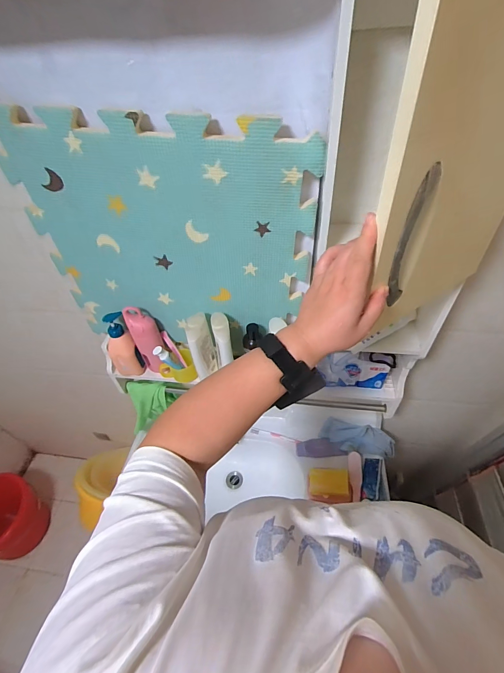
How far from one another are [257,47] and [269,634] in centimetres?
60.1

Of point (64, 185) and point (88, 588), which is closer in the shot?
point (88, 588)

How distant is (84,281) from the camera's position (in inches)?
29.61

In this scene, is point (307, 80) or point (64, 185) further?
point (64, 185)

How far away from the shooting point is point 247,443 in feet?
3.632

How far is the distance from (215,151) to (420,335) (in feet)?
1.732

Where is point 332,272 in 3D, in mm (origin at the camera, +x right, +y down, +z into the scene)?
(86, -68, 338)

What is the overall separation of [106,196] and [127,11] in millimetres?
254

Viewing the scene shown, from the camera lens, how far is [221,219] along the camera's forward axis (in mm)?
566

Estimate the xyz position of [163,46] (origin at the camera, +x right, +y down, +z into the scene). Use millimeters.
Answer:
(-120, -392, 429)

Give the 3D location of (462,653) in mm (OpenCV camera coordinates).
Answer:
(106, 159, 159)

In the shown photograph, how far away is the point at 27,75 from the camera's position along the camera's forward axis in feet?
1.459

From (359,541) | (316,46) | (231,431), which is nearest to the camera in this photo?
(359,541)

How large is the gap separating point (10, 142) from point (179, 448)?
0.554 m

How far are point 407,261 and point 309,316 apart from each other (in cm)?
12.8

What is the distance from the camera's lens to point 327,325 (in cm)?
33.7

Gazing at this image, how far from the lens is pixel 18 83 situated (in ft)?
1.477

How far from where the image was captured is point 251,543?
9.72 inches

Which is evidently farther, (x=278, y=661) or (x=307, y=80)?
(x=307, y=80)

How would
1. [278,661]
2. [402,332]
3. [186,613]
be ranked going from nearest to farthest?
[278,661]
[186,613]
[402,332]

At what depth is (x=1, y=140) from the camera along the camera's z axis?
0.502 metres

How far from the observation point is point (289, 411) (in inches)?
44.19

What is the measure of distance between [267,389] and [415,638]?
0.212m
